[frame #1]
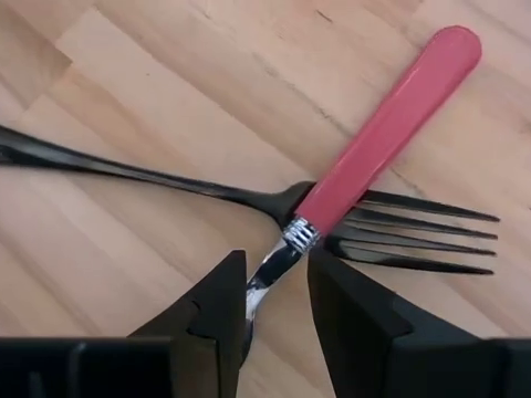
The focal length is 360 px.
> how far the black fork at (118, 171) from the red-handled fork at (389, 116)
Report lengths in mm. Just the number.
101
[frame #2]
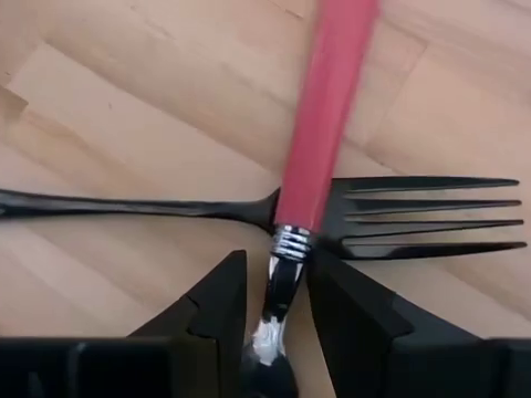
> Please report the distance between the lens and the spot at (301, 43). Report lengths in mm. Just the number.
110
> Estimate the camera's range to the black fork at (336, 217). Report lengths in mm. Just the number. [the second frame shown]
98
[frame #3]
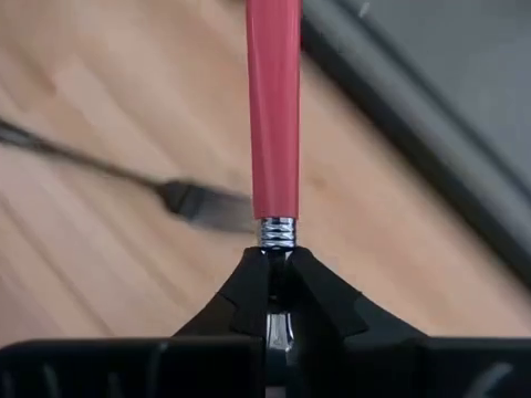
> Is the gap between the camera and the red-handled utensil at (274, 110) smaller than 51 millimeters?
no
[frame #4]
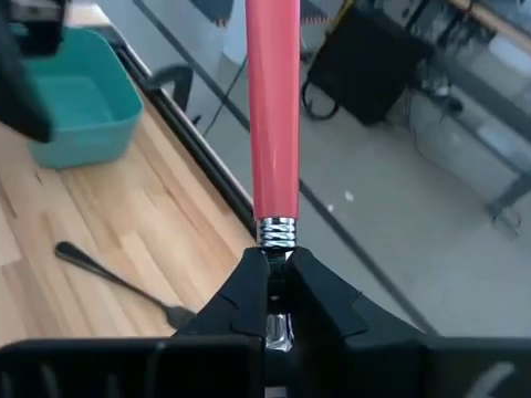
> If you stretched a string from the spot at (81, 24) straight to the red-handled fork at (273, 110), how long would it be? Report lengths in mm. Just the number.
688
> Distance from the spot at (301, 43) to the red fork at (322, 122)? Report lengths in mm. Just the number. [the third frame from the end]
30
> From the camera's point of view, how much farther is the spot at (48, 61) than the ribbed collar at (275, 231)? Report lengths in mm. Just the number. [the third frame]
125
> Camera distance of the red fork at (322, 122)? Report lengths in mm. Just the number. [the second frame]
97
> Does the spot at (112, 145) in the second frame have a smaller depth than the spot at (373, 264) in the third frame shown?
yes
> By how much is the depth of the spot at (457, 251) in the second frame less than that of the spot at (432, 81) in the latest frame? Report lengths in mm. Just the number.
2420
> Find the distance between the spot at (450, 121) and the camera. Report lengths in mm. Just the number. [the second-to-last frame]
291
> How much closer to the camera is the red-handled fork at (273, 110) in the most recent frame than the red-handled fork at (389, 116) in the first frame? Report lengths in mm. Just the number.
24
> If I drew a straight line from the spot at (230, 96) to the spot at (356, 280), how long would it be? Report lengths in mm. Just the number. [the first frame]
87
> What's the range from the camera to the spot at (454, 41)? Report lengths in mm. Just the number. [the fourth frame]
2645
